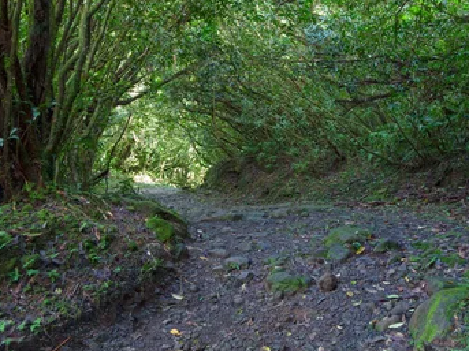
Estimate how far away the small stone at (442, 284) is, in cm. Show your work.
Endpoints: (426, 291), (455, 282)
True size ≈ 17.9 cm
Size in pixels = √((455 − 426)² + (291 − 282)²) = 30 px
Focal length ≈ 550 px
Depth = focal length × true size ÷ size in pixels = 550 × 17.9 ÷ 30 = 328.2 cm
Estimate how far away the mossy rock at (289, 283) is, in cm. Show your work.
Endpoints: (266, 278), (311, 285)
True size ≈ 30.8 cm
Size in pixels = √((311 − 266)² + (285 − 278)²) = 46 px
Depth = focal length × true size ÷ size in pixels = 550 × 30.8 ÷ 46 = 368.3 cm
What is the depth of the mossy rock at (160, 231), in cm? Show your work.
Endpoints: (147, 217), (171, 241)
True size ≈ 27.8 cm
Size in pixels = √((171 − 147)² + (241 − 217)²) = 34 px
Depth = focal length × true size ÷ size in pixels = 550 × 27.8 ÷ 34 = 449.7 cm
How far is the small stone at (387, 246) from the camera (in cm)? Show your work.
Endpoints: (373, 247), (401, 246)
True size ≈ 22.0 cm
Size in pixels = √((401 − 373)² + (247 − 246)²) = 28 px
Depth = focal length × true size ÷ size in pixels = 550 × 22.0 ÷ 28 = 432.1 cm
